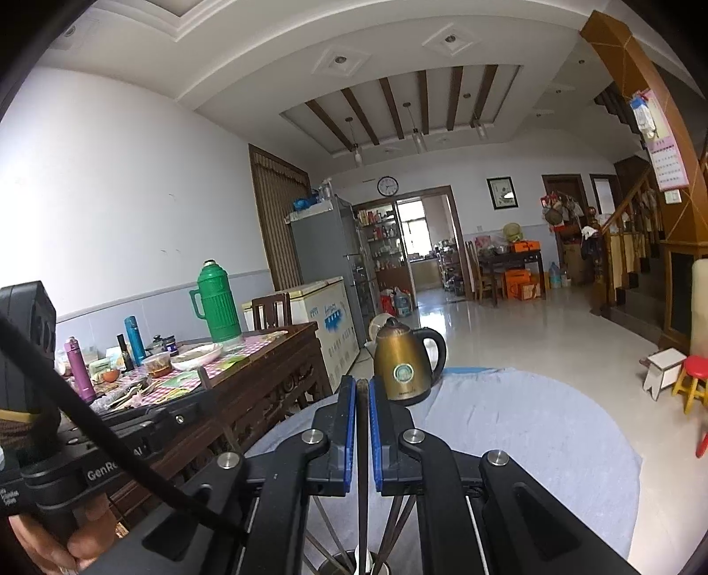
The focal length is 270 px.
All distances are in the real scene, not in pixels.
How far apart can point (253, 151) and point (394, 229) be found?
2.793 m

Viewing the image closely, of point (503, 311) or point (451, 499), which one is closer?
point (451, 499)

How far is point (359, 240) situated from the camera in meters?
3.809

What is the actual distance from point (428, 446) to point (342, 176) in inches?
199.23

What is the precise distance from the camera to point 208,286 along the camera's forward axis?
88.6 cm

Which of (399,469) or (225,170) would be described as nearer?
(399,469)

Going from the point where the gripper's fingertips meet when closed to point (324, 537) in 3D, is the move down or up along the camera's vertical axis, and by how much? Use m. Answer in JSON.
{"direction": "down", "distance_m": 0.319}

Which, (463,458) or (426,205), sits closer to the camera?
(463,458)

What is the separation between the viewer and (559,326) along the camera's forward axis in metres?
2.286

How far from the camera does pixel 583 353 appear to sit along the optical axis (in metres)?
1.643

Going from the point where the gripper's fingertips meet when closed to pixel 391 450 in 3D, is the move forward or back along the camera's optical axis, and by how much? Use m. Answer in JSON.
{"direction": "back", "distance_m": 0.049}

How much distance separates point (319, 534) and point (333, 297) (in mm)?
2186

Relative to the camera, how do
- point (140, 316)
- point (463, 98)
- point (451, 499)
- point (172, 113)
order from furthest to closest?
point (463, 98) → point (172, 113) → point (140, 316) → point (451, 499)

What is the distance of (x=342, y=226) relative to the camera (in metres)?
2.967

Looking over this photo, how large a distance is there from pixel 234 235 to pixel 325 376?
1690 millimetres

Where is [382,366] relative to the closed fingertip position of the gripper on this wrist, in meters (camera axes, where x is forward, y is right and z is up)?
(0.580, 0.064, -0.105)

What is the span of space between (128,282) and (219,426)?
121.3cm

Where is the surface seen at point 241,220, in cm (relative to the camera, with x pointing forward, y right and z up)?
(226.3, -108.0, 85.8)

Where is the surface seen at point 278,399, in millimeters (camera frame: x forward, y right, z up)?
(805, -252, -276)

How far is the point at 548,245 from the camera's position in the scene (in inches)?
149.30

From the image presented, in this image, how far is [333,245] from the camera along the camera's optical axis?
303.9 centimetres

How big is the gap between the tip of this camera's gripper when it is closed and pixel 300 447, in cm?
5.6

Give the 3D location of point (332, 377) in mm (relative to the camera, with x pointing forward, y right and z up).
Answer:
(2179, -206, -536)

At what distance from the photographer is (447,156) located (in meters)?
3.928

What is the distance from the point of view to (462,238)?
4247 millimetres

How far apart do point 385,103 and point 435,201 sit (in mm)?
2234

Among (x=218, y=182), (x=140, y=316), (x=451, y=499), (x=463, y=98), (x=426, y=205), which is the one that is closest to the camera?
(x=451, y=499)
